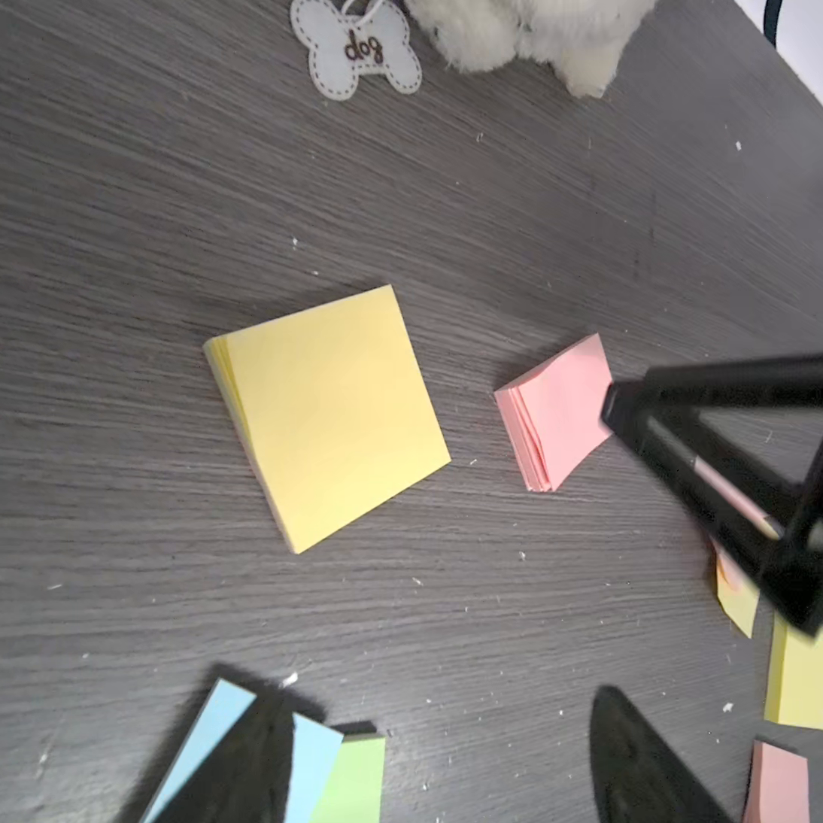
### By how much should the gripper move forward to bring its tips level with the bone-shaped tag at x=357, y=51 in meters? Digits only.
0.188

### Which direction and how far sideways to align the fingertips with the bone-shaped tag at x=357, y=51 in meters? Digits only. Use signs: + is left.
0.030

### wrist cam: the bone-shaped tag at x=357, y=51 above or below the jaws' center line, how far
Measure in meters. Digits only. Count up as positive.
0.126

